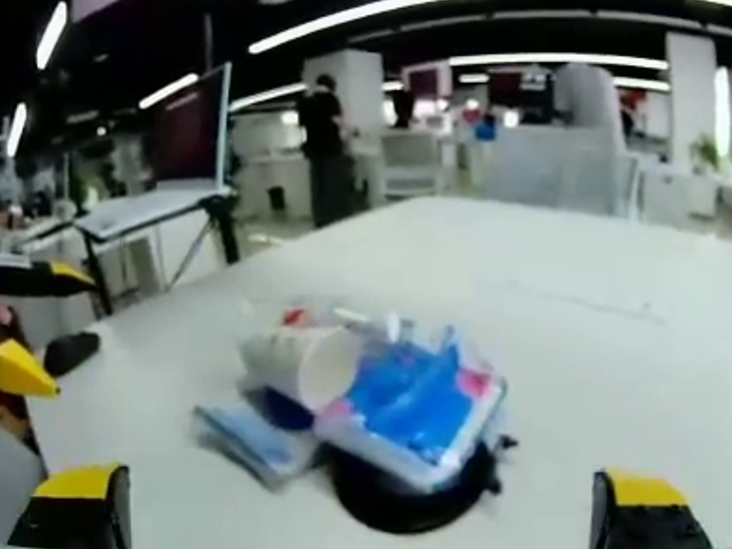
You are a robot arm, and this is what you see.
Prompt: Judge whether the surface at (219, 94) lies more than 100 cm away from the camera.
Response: no

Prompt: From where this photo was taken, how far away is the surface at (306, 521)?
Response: 22 cm

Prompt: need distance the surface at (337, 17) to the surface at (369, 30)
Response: 108 cm

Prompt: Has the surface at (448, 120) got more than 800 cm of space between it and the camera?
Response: no

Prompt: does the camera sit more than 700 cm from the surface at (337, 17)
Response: no

